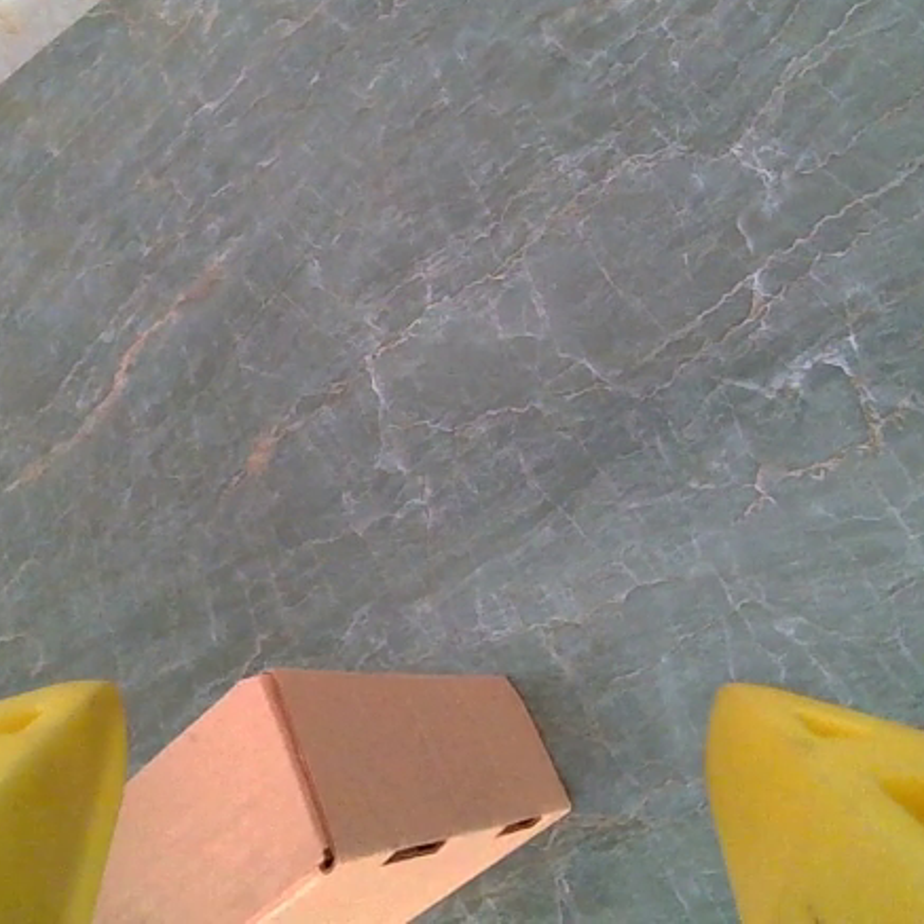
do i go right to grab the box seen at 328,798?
no
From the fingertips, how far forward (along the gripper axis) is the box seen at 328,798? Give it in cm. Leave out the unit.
4.3
